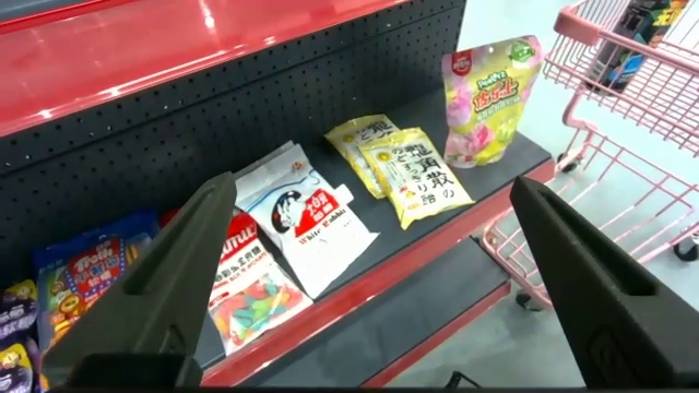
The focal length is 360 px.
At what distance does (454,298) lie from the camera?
3.021ft

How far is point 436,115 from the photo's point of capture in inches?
29.28

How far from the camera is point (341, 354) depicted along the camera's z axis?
842 millimetres

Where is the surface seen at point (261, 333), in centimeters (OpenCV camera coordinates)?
(-11.3, 17.1, 47.3)

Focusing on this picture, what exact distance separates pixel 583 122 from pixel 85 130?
1161mm

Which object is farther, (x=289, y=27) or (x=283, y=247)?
(x=283, y=247)

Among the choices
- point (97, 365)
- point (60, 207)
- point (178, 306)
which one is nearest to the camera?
point (97, 365)

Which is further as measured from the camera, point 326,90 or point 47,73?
point 326,90

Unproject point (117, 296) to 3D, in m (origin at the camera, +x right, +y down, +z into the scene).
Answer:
(-0.048, 0.019, 0.075)

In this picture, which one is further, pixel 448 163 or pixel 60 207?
pixel 448 163

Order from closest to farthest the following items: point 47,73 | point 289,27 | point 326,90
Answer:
1. point 47,73
2. point 289,27
3. point 326,90

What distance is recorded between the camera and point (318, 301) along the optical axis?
504 millimetres

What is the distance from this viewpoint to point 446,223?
57.5 cm

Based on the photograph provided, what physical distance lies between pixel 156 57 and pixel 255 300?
1.240ft

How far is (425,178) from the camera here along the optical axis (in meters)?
0.601

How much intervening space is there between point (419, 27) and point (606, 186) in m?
0.963

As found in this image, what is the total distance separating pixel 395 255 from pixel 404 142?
224 mm

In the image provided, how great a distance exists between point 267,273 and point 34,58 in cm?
38.6

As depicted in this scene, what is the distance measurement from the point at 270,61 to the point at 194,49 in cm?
40.5

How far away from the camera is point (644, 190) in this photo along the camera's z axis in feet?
3.892

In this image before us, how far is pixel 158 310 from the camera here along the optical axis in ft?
0.241

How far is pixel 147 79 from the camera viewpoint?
0.168 m

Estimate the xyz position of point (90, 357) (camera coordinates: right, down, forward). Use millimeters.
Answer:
(-45, 27, 62)
